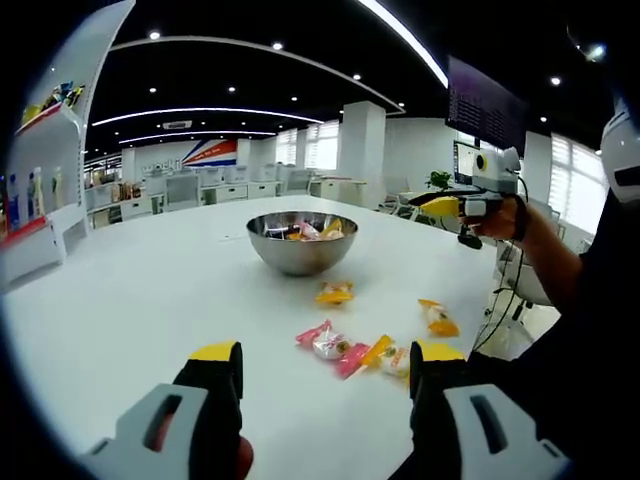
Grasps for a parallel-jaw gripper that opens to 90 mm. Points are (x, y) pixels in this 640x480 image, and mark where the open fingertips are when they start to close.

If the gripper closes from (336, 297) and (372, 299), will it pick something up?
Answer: No

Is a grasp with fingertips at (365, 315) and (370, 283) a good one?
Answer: No

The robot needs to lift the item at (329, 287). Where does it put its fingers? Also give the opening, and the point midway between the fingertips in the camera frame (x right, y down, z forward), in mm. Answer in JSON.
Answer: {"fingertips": [[335, 310], [343, 280]], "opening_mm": 89, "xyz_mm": [21, 77, 322]}

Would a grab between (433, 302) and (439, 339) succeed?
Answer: Yes

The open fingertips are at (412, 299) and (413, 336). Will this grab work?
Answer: No

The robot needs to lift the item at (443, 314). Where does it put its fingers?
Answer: [[415, 322], [456, 321]]

